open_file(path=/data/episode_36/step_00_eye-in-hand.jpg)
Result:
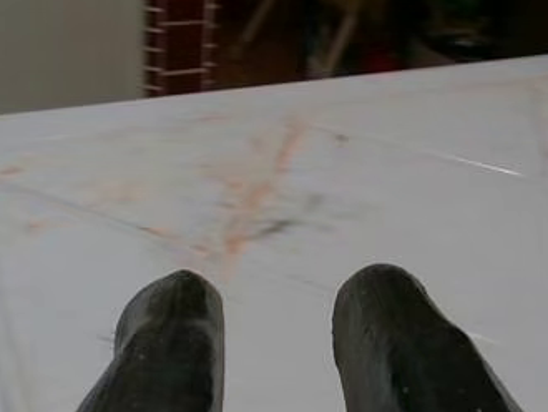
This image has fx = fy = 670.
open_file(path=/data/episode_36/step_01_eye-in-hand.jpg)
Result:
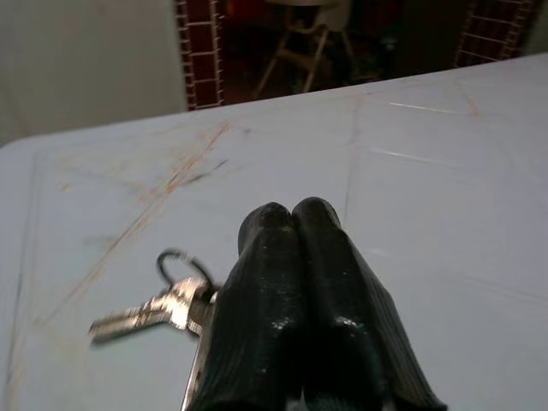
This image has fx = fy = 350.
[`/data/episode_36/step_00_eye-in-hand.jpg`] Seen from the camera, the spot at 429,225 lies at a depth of twenty-four centimetres.
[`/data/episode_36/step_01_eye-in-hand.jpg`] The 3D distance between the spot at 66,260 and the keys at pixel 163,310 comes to six centimetres.
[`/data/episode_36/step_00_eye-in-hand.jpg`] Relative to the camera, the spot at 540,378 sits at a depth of eighteen centimetres.
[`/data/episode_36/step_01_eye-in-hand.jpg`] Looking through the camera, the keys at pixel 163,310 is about fourteen centimetres away.
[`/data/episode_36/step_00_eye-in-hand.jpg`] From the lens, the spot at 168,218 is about twenty-three centimetres away.
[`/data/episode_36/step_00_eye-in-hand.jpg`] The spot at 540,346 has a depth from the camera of nineteen centimetres.
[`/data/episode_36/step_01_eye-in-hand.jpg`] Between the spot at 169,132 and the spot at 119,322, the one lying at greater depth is the spot at 169,132.
